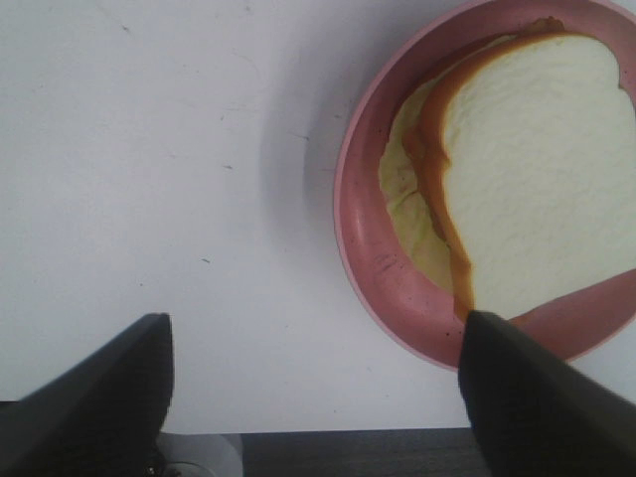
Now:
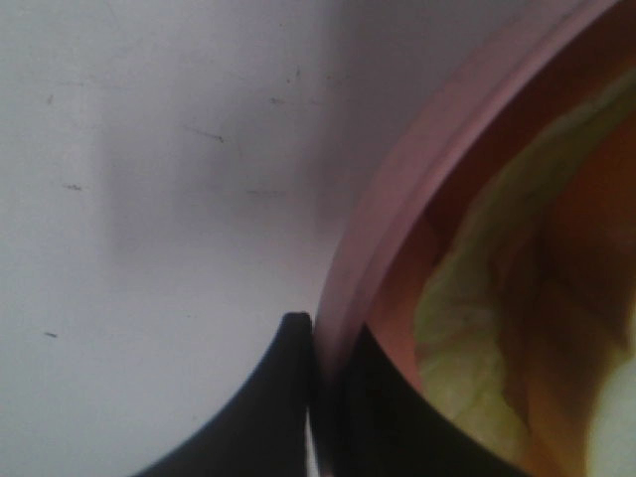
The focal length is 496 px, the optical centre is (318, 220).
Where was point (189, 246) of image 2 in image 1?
[287, 204]
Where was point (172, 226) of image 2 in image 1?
[279, 191]
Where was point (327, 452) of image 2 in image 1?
moved
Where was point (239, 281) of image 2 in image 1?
[316, 228]
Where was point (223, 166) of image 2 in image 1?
[308, 154]
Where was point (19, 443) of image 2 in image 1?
[177, 339]
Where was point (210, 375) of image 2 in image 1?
[296, 293]
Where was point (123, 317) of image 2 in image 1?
[247, 250]
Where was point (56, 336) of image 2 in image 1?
[208, 261]
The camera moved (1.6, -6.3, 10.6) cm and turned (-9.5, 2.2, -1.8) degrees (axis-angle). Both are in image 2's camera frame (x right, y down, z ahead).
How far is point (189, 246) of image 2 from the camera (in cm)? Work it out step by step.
Same point in image 1: (287, 204)
Lens distortion: small
Corrected for the turn = (287, 204) rotated by (9.5, -2.2, 1.8) degrees = (269, 119)
Parallax in y = 119 - 246 = -127 px
Pixels from centre = 119 - 220 = -101 px
Depth = (focal length * move down - pixels from centre * move ahead) / parallax = (496 * (-6.3) - (-101) * 10.6) / (-127) = (-3124.8 - (-1070.6)) / (-127) = -2054.2 / (-127) = 16.2 cm
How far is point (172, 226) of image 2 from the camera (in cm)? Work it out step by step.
Same point in image 1: (279, 191)
Lens distortion: small
Corrected for the turn = (279, 191) rotated by (9.5, -2.2, 1.8) degrees = (261, 105)
Parallax in y = 105 - 226 = -121 px
Pixels from centre = 105 - 220 = -115 px
Depth = (focal length * move down - pixels from centre * move ahead) / parallax = (496 * (-6.3) - (-115) * 10.6) / (-121) = (-3124.8 - (-1219)) / (-121) = -1905.8 / (-121) = 15.8 cm
